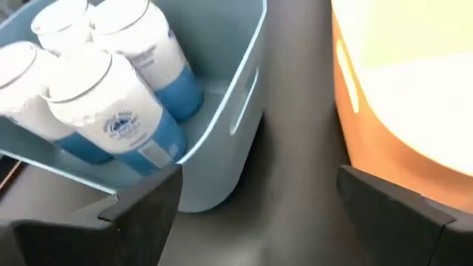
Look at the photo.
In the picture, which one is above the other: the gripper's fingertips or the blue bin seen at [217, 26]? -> the blue bin seen at [217, 26]
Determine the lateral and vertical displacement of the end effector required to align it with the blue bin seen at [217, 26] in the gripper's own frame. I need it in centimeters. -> 3.1 cm left, then 7.6 cm up
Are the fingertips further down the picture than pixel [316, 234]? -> no
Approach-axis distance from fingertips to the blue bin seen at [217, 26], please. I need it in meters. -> 0.155 m
